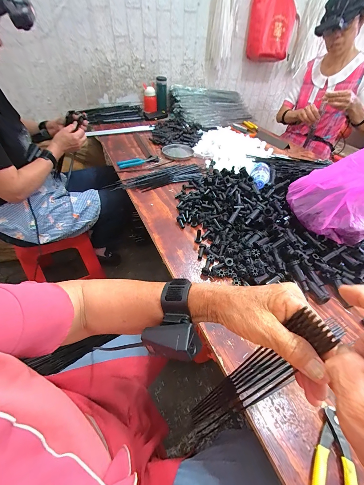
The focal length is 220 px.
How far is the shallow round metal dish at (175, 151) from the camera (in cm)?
94.8
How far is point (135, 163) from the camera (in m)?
0.843
